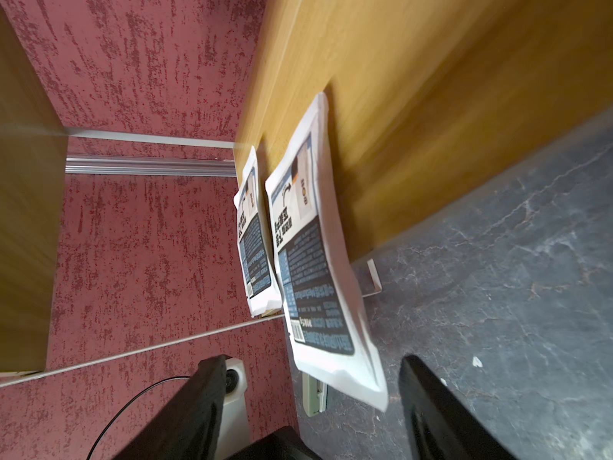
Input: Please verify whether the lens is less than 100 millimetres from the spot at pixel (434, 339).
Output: No
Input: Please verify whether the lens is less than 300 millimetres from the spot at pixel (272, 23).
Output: Yes
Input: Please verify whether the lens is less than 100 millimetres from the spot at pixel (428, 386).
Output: Yes
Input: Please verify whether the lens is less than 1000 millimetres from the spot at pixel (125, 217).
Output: Yes
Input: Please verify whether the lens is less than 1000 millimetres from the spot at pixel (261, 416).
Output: Yes
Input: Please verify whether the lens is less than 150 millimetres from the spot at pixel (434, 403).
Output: Yes
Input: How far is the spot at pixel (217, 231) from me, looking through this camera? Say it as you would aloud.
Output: Seven hundred forty-four millimetres
